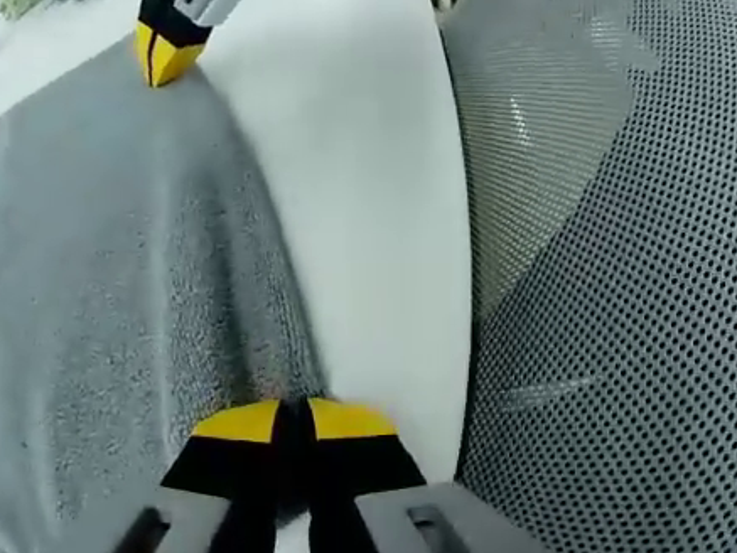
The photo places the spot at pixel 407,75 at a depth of 210 mm.
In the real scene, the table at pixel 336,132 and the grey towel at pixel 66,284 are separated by 159 mm, point to point.
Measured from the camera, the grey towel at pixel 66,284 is 119 mm away.
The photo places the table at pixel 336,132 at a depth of 181 mm.
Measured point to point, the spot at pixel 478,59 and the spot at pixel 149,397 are 278 mm apart.
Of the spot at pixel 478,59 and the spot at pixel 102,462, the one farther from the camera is the spot at pixel 478,59.
